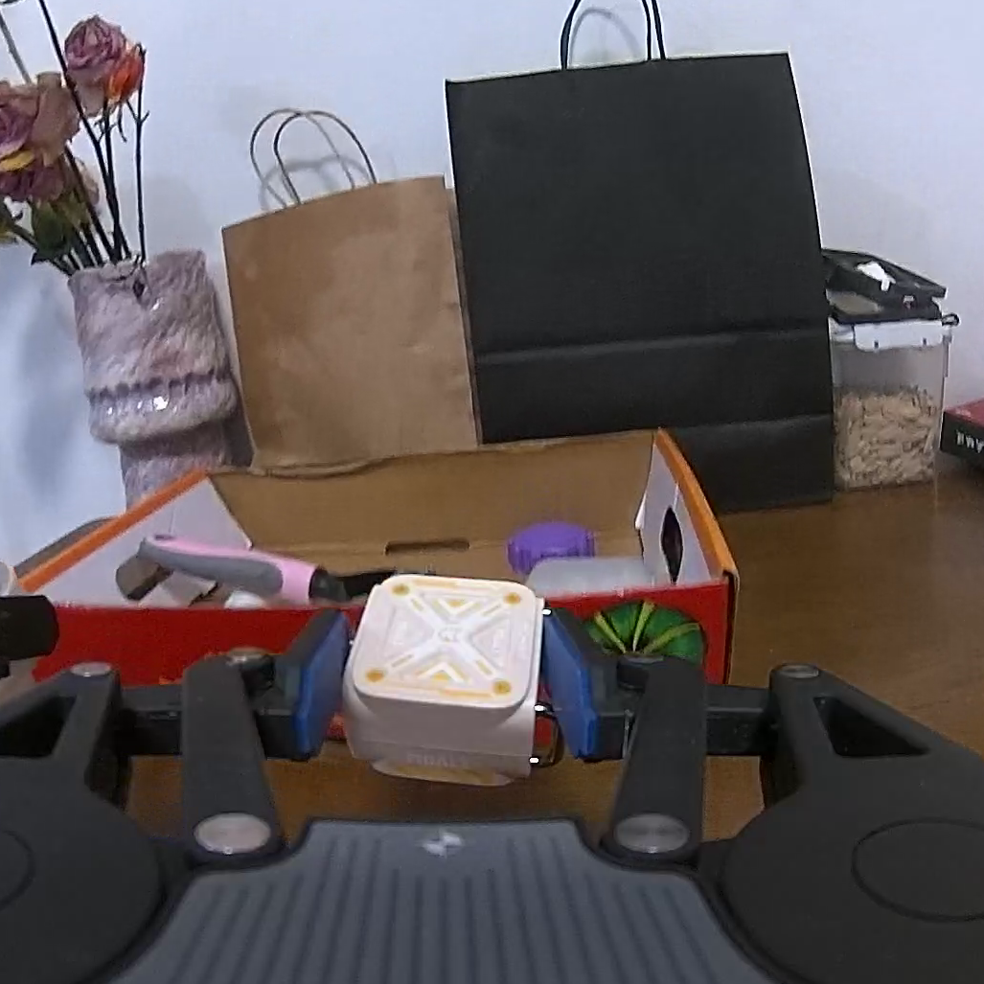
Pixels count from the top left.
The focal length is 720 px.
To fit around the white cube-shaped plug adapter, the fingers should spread 3.4 centimetres.
